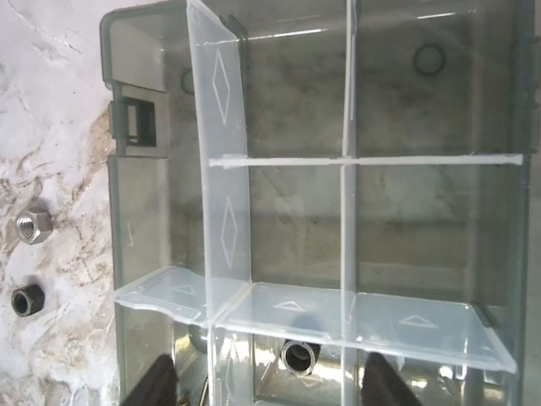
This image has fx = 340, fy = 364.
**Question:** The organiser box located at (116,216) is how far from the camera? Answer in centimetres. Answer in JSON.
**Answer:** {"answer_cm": 18.8}

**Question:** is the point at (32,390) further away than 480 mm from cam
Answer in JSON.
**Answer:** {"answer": false}

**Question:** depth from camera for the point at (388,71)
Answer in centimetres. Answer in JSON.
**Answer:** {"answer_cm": 18.0}

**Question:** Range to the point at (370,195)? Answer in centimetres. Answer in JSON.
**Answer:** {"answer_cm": 19.1}

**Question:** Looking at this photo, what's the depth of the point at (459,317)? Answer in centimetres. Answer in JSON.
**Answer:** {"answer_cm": 16.9}

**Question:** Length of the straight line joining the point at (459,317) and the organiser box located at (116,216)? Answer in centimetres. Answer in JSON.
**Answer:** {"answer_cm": 18.5}

